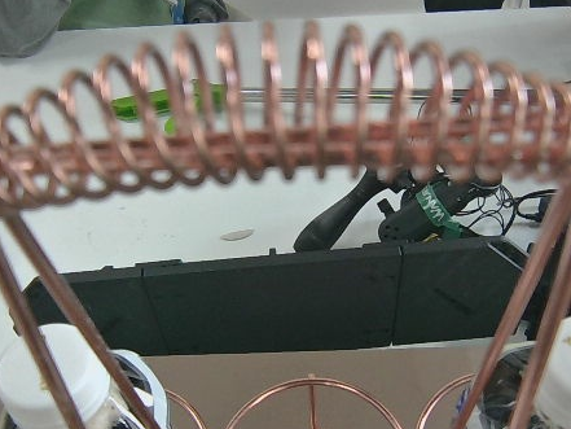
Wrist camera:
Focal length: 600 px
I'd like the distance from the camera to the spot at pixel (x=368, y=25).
0.961 m
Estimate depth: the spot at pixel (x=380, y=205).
0.607 m
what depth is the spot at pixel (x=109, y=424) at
0.199 m
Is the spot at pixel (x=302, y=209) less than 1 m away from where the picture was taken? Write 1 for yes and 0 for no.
1
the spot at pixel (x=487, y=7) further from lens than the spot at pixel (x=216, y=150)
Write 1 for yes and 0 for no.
1
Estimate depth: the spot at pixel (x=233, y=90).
0.105 m
